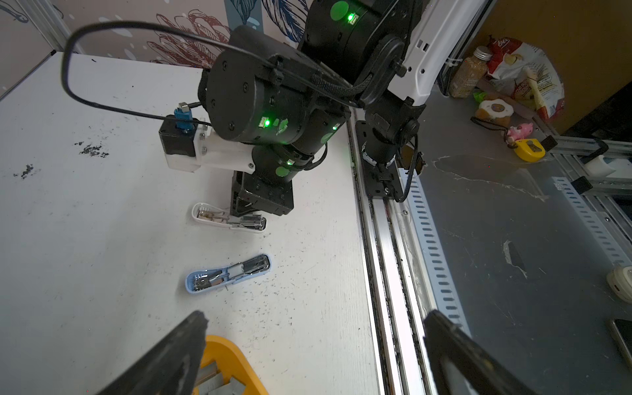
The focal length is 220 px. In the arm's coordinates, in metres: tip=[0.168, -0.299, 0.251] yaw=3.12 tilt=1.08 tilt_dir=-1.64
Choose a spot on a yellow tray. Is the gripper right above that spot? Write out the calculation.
Yellow tray: pixel (222, 351)
Spot straight below the gripper: (296, 347)
Error right in the picture ≈ -0.082 m
Error up in the picture ≈ -0.005 m
Picture right, in the arm's axes = (cos(yaw), sin(yaw)) = (cos(3.12), sin(3.12)) = (-1.000, 0.022)
Picture up, in the arm's axes = (-sin(yaw), cos(yaw)) = (-0.022, -1.000)
Move = error right * picture right + error up * picture up = -0.082 * (-1.000, 0.022) + (-0.005) * (-0.022, -1.000) = (0.082, 0.003) m
Goal = tip + move = (0.168, -0.299) + (0.082, 0.003) = (0.250, -0.296) m
Length of the move = sqrt(0.082^2 + 0.003^2) = 0.082 m
Lined up (within 0.02 m)? 0.082 >= 0.02, so no
